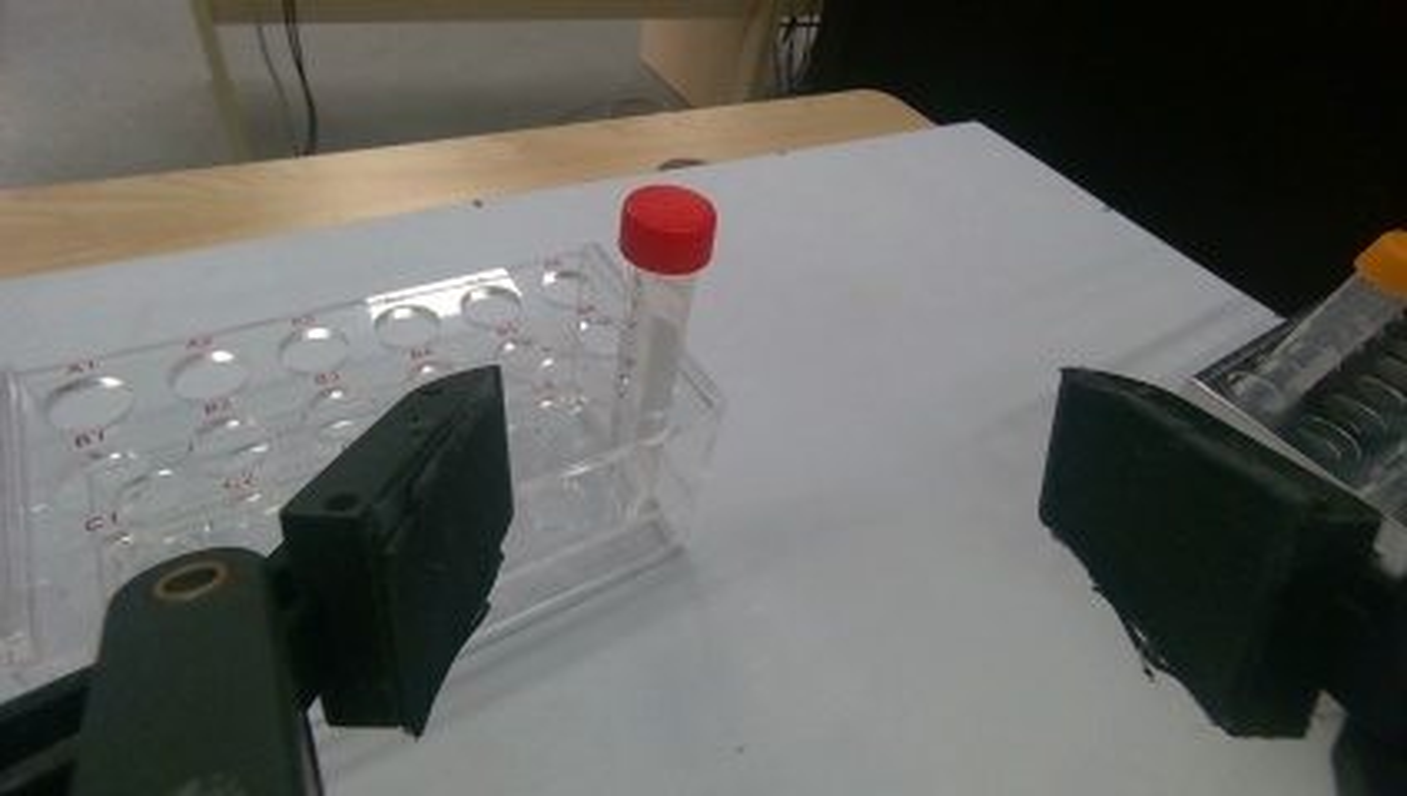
Question: How much is the width of the red cap at pixel (665, 213)?
Answer: 20 mm

